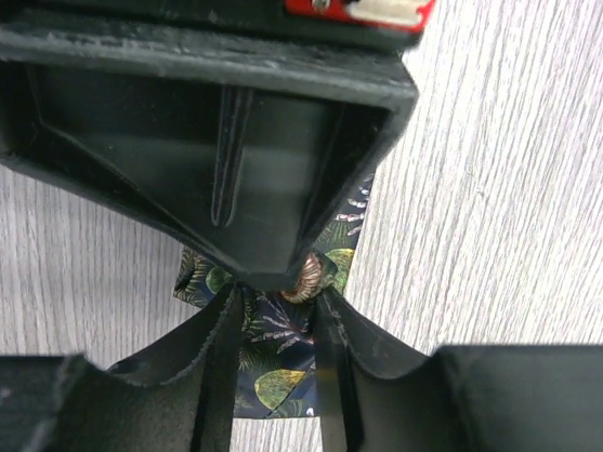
> Is distance camera to the spot at pixel (8,268) smaller than 9 in? True or false?
True
> Camera-to-spot at pixel (264,35) range, in inches?
2.1 in
> depth from camera for the spot at pixel (206,416)
Answer in inches.
2.6 in
> Work out how far the spot at pixel (567,84) is from the camera's viewpoint. Answer in inches.
5.9 in
> how far apart the spot at pixel (264,35) and the spot at pixel (226,264)
Answer in inches.
2.7 in
> What's the range from the camera to the spot at pixel (115,258), in inches?
6.0 in
> Camera-to-spot at pixel (36,101) range, in inches?
2.7 in
> Using depth, how far is the spot at pixel (567,84) from the spot at pixel (115,258), in inches?
6.8 in
